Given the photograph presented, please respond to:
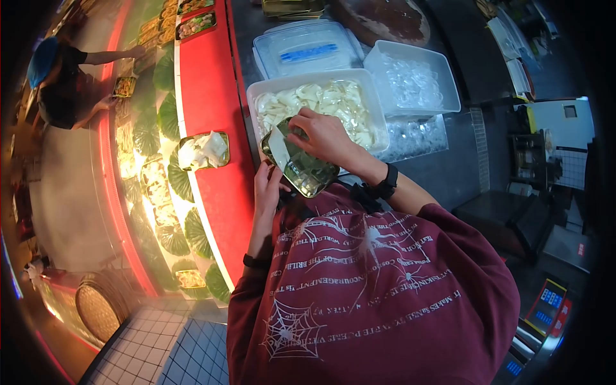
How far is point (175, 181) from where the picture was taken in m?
0.719

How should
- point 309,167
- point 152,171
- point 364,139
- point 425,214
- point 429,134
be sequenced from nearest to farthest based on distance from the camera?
point 425,214
point 309,167
point 364,139
point 429,134
point 152,171

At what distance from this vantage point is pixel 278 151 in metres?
0.408

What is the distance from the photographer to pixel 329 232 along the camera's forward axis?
0.310m

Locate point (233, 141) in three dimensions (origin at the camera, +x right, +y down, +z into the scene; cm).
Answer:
(-20.6, -14.6, 58.3)

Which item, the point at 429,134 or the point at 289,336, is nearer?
the point at 289,336

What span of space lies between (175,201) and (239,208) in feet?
1.176

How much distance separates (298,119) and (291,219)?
22.9 centimetres

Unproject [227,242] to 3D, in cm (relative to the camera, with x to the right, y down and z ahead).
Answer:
(-23.9, 18.3, 61.5)

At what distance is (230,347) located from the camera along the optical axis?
0.214m

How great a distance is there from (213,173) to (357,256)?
0.498 m

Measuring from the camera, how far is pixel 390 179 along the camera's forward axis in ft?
1.086

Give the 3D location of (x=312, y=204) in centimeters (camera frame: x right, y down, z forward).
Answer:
(3.1, 3.9, 45.1)

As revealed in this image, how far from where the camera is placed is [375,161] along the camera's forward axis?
0.343m

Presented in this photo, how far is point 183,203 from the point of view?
0.730m

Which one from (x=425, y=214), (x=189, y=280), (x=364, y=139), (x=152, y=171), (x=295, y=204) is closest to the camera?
(x=425, y=214)

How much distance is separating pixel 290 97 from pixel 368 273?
0.478m

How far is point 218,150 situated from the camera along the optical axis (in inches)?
21.13

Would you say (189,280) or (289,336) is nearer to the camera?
(289,336)

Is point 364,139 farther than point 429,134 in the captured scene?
No

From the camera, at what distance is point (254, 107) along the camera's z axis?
0.513 metres

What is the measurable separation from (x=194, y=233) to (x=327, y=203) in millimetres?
628

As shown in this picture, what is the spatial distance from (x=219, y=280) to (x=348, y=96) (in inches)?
35.82
